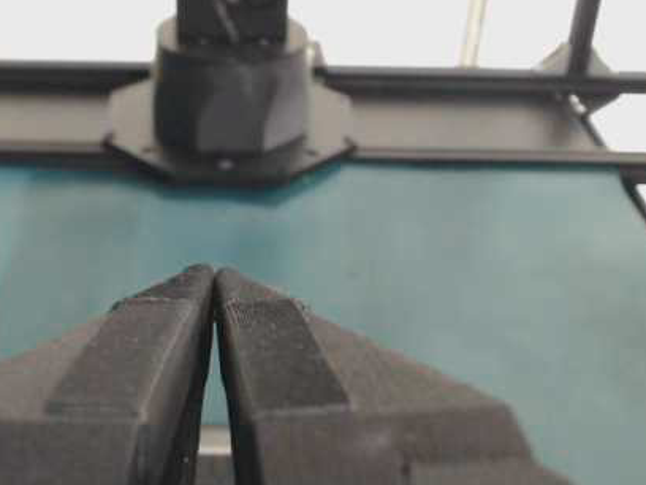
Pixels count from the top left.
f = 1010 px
### Order point x=102, y=73 and point x=225, y=241 by distance to the camera: which is closest?
(A) point x=102, y=73
(B) point x=225, y=241
(B)

### the depth at point x=545, y=344?
(A) 105.6 centimeters
(B) 62.4 centimeters
(B)

### Please tell me the depth of point x=106, y=165 as seen from the camera.
(A) 79.0 centimeters
(B) 113.9 centimeters
(C) 54.8 centimeters
(A)

### How far into the scene is point x=168, y=213, counting from the camera?
(A) 17.3 centimeters
(B) 8.4 centimeters
(C) 35.6 centimeters
(D) 73.2 centimeters
(D)

### Depth reading at point x=53, y=236?
(A) 69.7 centimeters
(B) 45.1 centimeters
(C) 166.3 centimeters
(D) 107.6 centimeters
(A)

